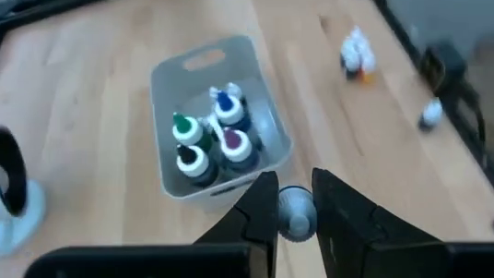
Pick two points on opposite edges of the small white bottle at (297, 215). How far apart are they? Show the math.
True size ≈ 1.8 cm
Edges: (297, 186), (297, 242)
Apparent size = 242 − 186 = 56 px
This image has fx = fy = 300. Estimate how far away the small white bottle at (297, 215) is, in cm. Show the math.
Depth = focal length × true size ÷ apparent size = 300 × 1.8 ÷ 56 = 9.6 cm
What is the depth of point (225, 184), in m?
0.28
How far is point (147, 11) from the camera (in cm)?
58.1
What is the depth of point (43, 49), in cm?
58.4
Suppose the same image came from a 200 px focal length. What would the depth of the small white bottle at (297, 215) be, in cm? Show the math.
Depth = focal length × true size ÷ apparent size = 200 × 1.8 ÷ 56 = 6.4 cm
